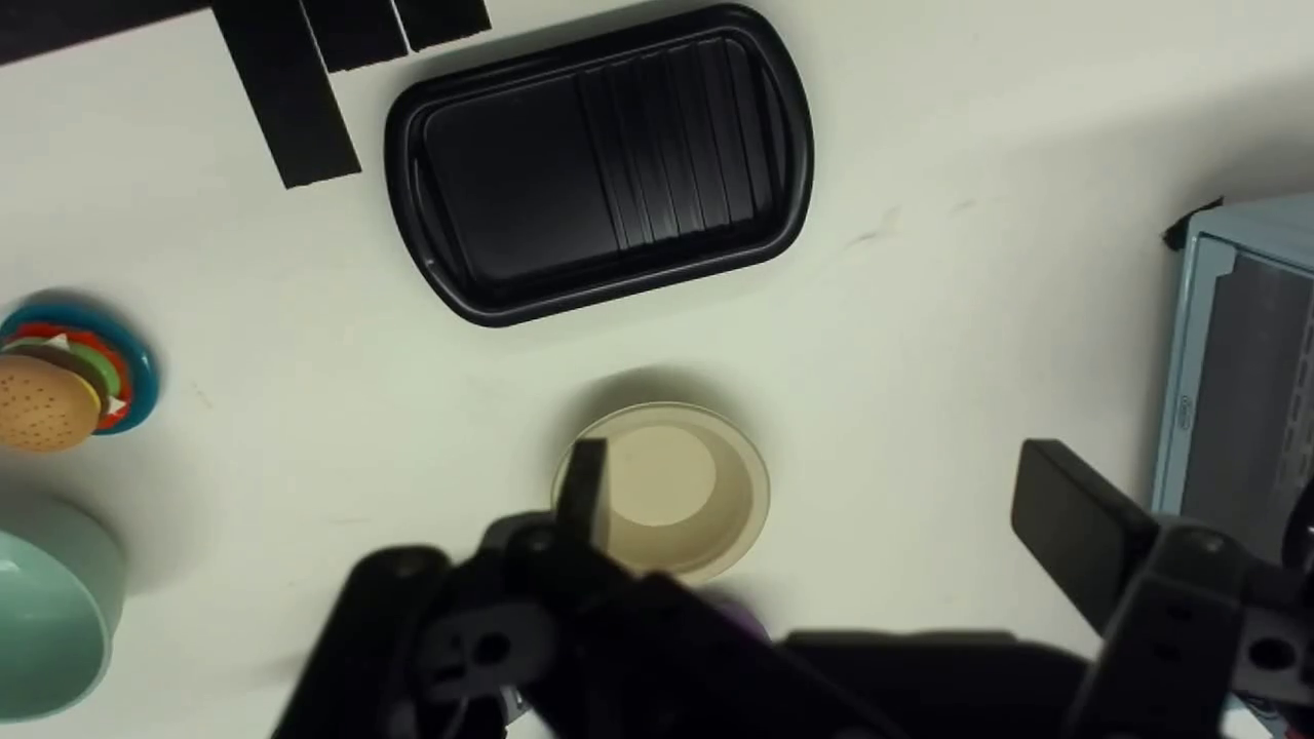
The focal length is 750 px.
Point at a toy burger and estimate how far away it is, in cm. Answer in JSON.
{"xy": [45, 400], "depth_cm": 46.5}
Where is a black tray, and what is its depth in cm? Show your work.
Pixel: (513, 196)
Opposite edges: (396, 221), (809, 115)
Span in the image = √((809 − 396)² + (221 − 115)²) = 426 px
Real span ≈ 26.2 cm
Distance from the camera = focal length × real span ÷ span in the image = 750 × 26.2 ÷ 426 = 46.1 cm
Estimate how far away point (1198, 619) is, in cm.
9.0
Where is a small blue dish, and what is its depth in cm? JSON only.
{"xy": [146, 380], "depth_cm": 50.9}
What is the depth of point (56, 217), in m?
0.474
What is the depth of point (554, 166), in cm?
47.8
